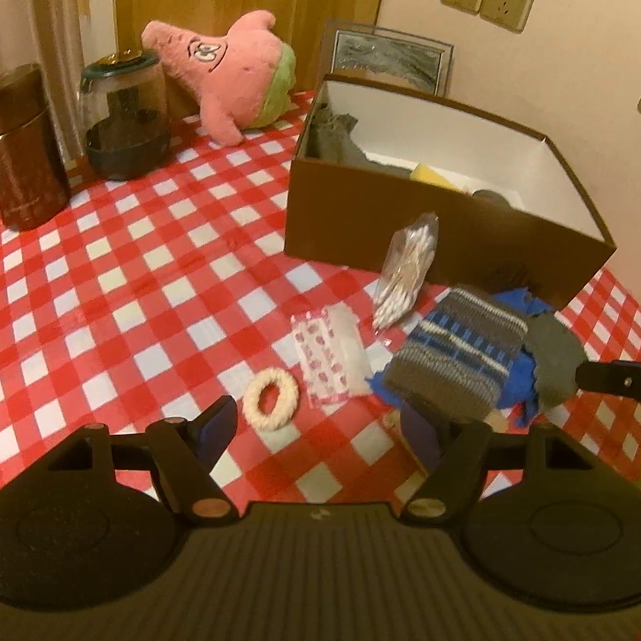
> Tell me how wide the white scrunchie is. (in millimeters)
approx. 41 millimeters
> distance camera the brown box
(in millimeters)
approx. 301 millimeters
